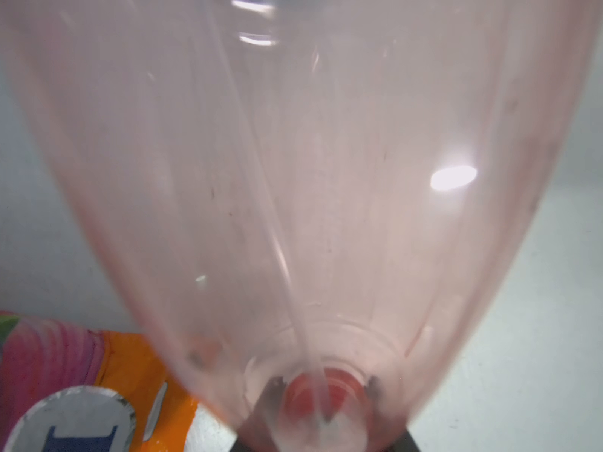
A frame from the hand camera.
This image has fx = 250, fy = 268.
- From the surface at <34, 235>, how far is the surface at <79, 238> in millimeters? No need to be exact. Answer in a sentence.
- distance from the surface at <34, 235> to the surface at <79, 238> is roughly 16 mm
- How far does the camera sit from the surface at <541, 379> in millimeters? No need to be exact. Answer in a sentence.
- From where the picture was taken, the surface at <541, 379> is about 189 mm away.
- How distant is the surface at <351, 373> from the surface at <112, 399> in millimeters? No need to be exact. Answer in a sentence.
- The distance separating the surface at <112, 399> and the surface at <351, 373> is roughly 110 mm.
- Range to the surface at <112, 399> in millimeters? No need to be exact. Answer in a sentence.
- The camera sees the surface at <112, 399> at a depth of 97 mm.
- Say which is more distant from the camera: the surface at <63, 400> or the surface at <34, 235>. Answer in a sentence.
- In this photo, of the surface at <63, 400> and the surface at <34, 235>, the more distant one is the surface at <34, 235>.
